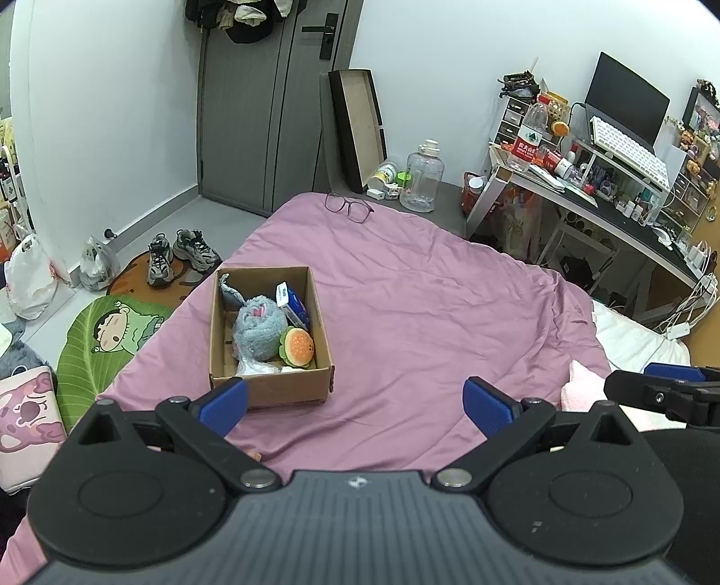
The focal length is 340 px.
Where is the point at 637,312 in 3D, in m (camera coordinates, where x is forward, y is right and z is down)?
(1.113, 1.264, 0.058)

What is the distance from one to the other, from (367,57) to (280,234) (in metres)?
0.896

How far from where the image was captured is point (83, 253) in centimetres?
99.5

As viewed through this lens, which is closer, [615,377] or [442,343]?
[615,377]

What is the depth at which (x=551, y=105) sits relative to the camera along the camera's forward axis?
86.1 cm

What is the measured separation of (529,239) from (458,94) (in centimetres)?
61.2

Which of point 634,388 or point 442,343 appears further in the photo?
point 442,343

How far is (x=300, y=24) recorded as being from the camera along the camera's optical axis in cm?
103.2

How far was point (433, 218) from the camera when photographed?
1016 millimetres

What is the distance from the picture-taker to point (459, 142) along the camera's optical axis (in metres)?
1.179

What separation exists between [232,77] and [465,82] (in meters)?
1.058

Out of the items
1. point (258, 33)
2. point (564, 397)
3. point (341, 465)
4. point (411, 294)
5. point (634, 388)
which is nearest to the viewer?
point (634, 388)

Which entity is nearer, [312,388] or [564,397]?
[312,388]

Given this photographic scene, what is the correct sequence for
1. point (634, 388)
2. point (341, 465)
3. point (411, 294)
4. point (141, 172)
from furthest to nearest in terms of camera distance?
point (141, 172), point (411, 294), point (341, 465), point (634, 388)

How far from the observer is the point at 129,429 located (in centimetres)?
6.7

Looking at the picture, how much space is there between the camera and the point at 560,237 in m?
1.059

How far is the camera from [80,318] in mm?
957

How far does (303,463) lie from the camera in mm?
403

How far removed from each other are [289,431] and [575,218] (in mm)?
1188

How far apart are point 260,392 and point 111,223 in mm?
1351

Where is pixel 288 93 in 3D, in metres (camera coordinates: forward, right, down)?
(1.257, -0.303, -0.908)

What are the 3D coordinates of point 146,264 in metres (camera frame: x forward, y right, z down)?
(1.239, -0.906, -0.153)

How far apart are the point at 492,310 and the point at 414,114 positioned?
90.7cm
